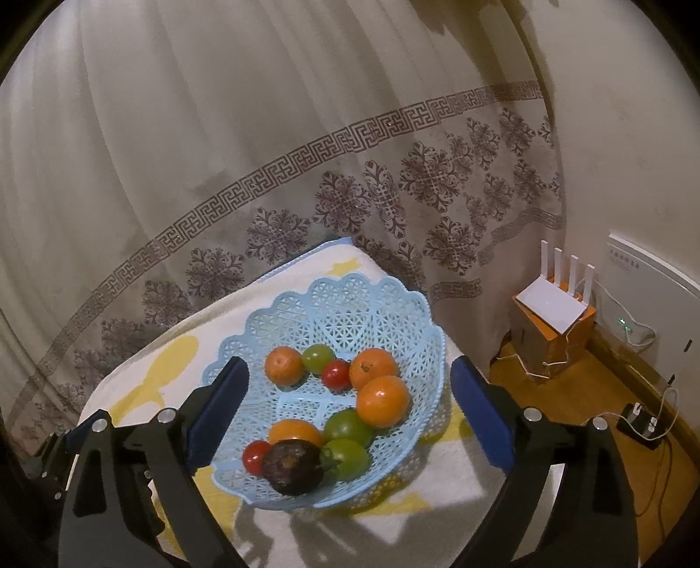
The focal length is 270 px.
Camera distance of the surface at column 381, row 307? Tell me briefly. -> About 0.242 metres.
Please tell me the depth of the white router near column 553, row 306 as seen from the camera. Tell me briefly. -> I'd estimate 0.656 metres.
If I'm looking through this camera, how far away is the surface at column 185, row 242? Tell me briefly. -> Close to 0.466 metres.
Camera distance of the dark purple fruit near column 292, row 466? Tell me briefly. -> Close to 0.133 metres.
Find the depth of the surface at column 449, row 143. Tell me briefly. -> 0.424 metres from the camera.
Estimate the depth separation of the basket near column 351, row 298 relative to the surface at column 490, row 443. Tell me briefly. -> by 0.195 metres
